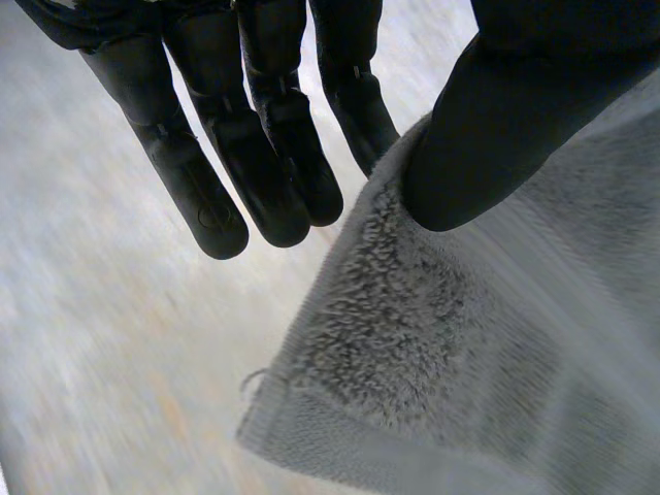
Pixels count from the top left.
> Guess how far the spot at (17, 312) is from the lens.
65.3 centimetres
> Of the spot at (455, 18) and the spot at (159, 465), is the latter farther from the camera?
No
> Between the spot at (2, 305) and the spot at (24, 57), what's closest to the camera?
The spot at (2, 305)
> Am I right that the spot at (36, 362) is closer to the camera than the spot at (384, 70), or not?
Yes
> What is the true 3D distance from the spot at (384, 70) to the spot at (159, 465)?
80.1 centimetres
